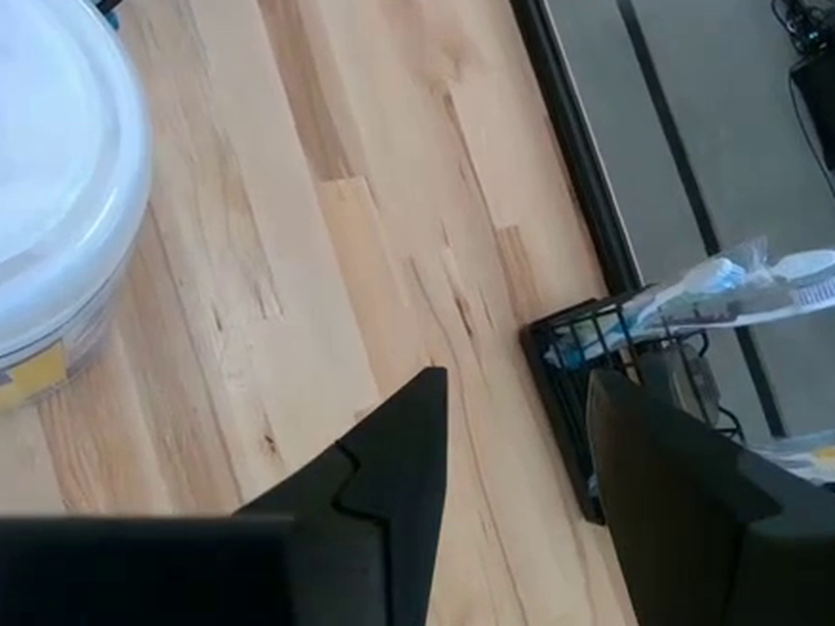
Question: I'm aiming for the white cap: left or right from here?
Answer: left

Question: wrist camera vertical offset from the gripper axis to the white cap
Round it. Write numbers in words.
Answer: up by four centimetres

